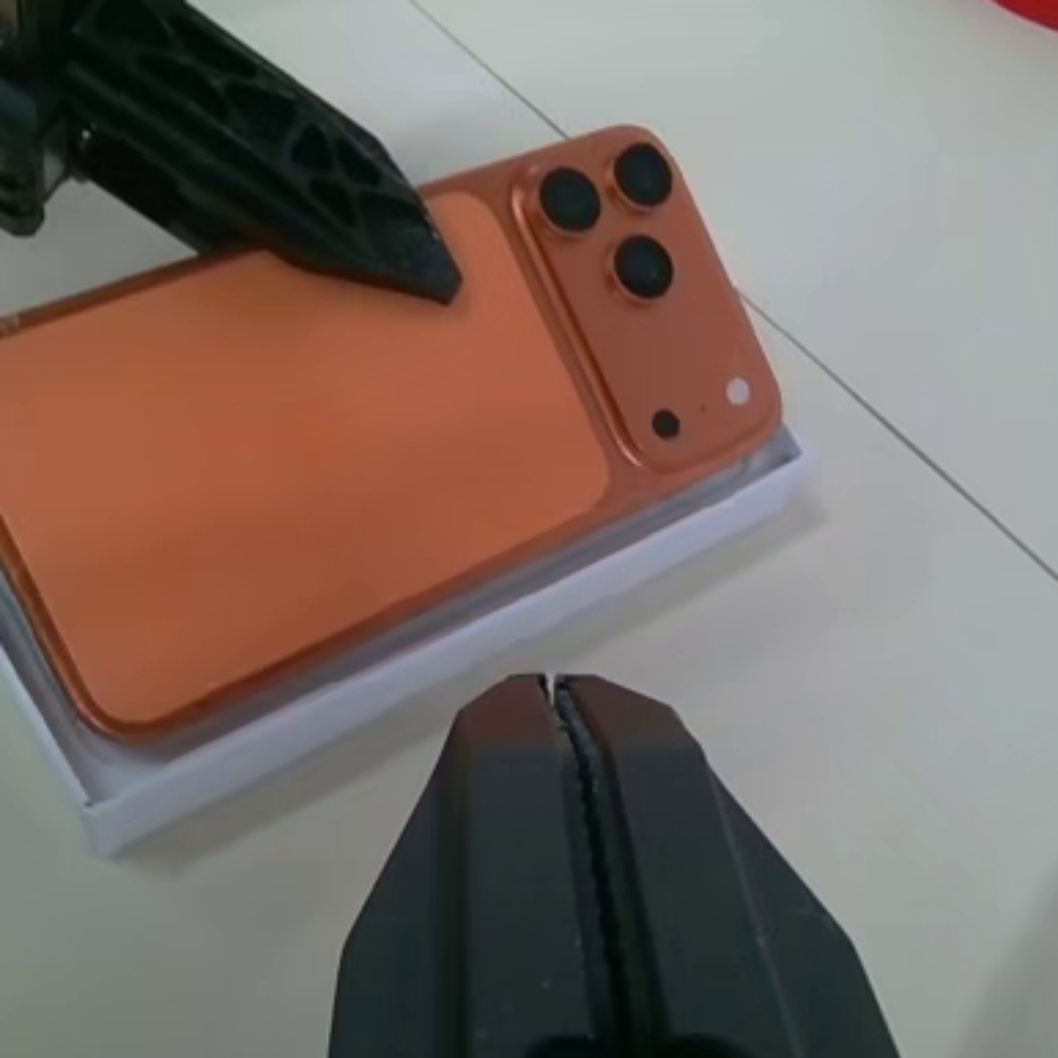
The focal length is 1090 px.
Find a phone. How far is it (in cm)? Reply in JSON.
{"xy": [231, 461], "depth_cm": 18.7}
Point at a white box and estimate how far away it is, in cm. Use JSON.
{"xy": [127, 790], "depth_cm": 18.3}
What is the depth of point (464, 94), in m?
0.330
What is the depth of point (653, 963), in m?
0.062
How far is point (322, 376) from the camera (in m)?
0.194
